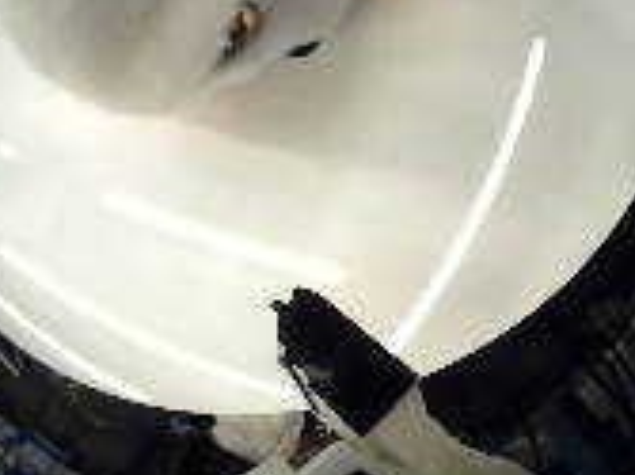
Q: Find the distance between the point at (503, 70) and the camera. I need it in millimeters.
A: roughly 88 mm
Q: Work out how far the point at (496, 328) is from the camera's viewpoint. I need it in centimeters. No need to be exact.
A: roughly 14 cm
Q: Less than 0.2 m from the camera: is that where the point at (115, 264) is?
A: yes
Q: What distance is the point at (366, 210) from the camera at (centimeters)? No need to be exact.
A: roughly 11 cm
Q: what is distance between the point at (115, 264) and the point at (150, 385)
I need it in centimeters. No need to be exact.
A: roughly 11 cm
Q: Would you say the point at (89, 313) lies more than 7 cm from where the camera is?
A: yes
